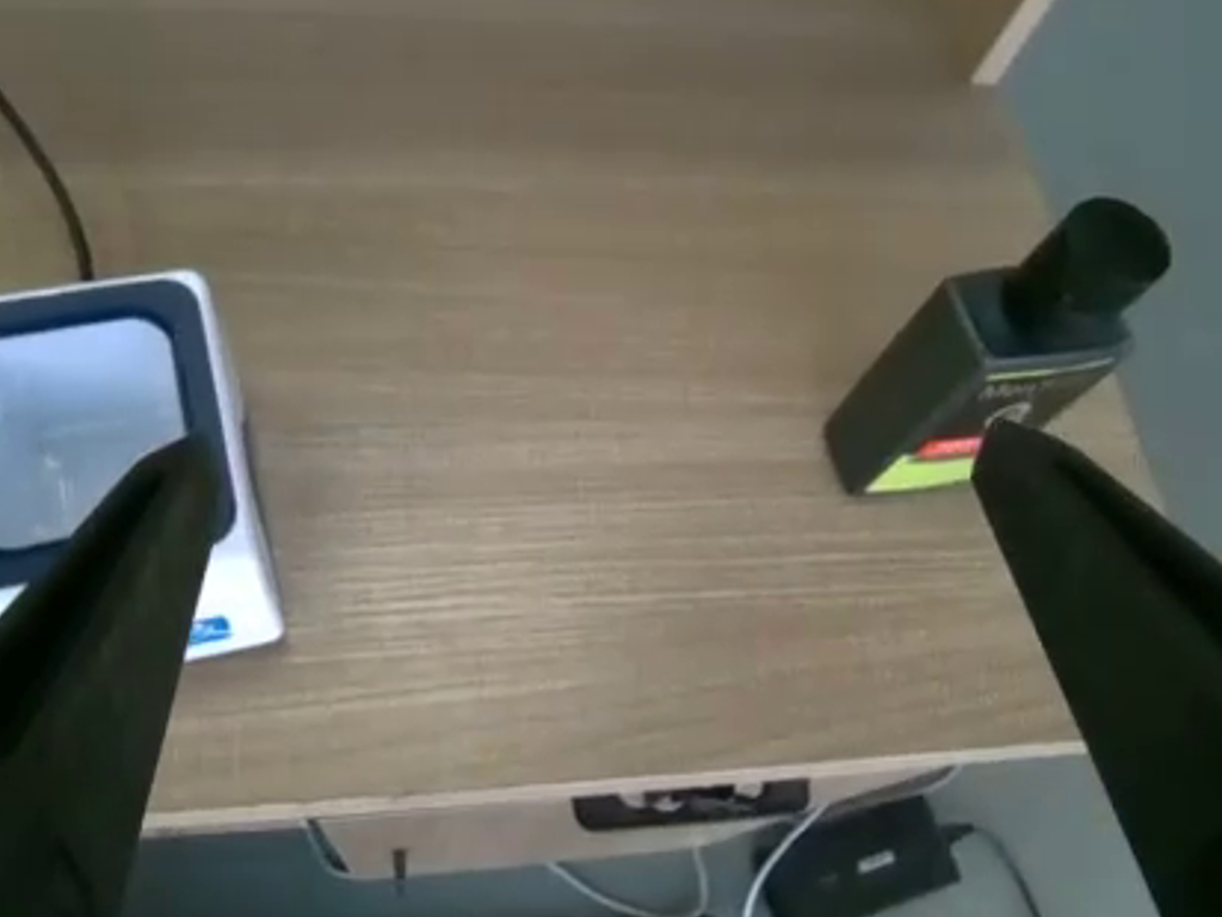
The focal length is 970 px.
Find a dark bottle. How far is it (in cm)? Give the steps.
Pixel: (995, 380)
Opposite edges: (833, 462), (1165, 235)
Size in the image = sqrt((1165 - 833)^2 + (462 - 235)^2) = 402 px
Real size: about 13.4 cm
Depth = focal length * real size / size in the image = 970 * 13.4 / 402 = 32.3 cm
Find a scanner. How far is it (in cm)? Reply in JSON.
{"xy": [60, 451], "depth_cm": 29.3}
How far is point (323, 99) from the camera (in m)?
0.45
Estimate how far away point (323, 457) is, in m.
0.37
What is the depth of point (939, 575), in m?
0.38
